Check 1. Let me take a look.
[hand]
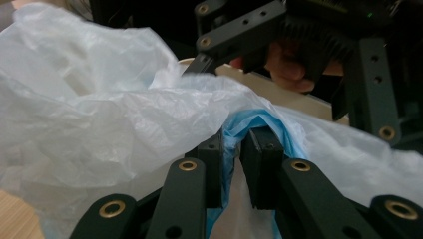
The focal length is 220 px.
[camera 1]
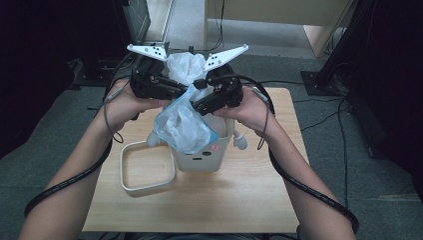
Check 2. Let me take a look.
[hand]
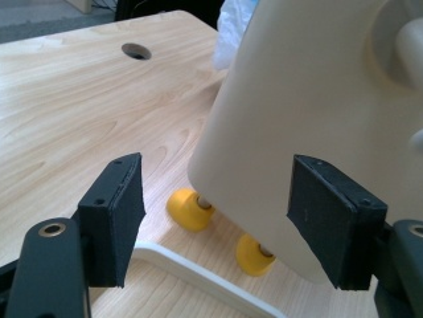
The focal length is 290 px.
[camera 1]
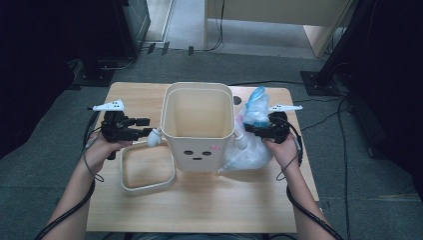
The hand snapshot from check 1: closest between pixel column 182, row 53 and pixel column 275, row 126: Pixel column 275, row 126.
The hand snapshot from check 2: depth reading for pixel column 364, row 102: 127 mm.
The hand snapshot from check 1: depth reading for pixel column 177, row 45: 1542 mm.
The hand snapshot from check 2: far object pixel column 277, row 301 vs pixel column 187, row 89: Pixel column 187, row 89.
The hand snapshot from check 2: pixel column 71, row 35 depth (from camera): 417 mm.
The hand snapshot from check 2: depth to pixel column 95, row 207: 67 mm.
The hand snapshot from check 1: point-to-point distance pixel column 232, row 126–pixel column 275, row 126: 18 mm.
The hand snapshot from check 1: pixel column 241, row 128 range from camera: 95 mm.
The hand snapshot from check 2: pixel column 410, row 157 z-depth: 129 mm.
